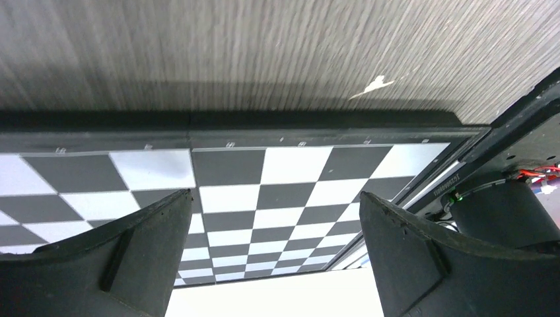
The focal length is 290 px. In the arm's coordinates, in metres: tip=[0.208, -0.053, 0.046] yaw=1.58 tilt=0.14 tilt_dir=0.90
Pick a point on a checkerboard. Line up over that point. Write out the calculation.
Checkerboard: pixel (275, 224)
Spot straight below the gripper: (271, 167)
Gap right in the image ~ 0.000 m
Gap up in the image ~ -0.092 m
Image right, in the arm's axes = (cos(yaw), sin(yaw)) = (cos(1.58), sin(1.58)) = (-0.009, 1.000)
Image up, in the arm's axes = (-sin(yaw), cos(yaw)) = (-1.000, -0.009)
Move = gap right * image right + gap up * image up = 0.000 * (-0.009, 1.000) + (-0.092) * (-1.000, -0.009) = (0.092, 0.001) m
Target = tip + move = (0.208, -0.053) + (0.092, 0.001) = (0.300, -0.052) m
Length of the move = sqrt(0.092**2 + 0.001**2) = 0.092 m
Lined up before moving (within 0.02 m)? 0.092 >= 0.02, so no
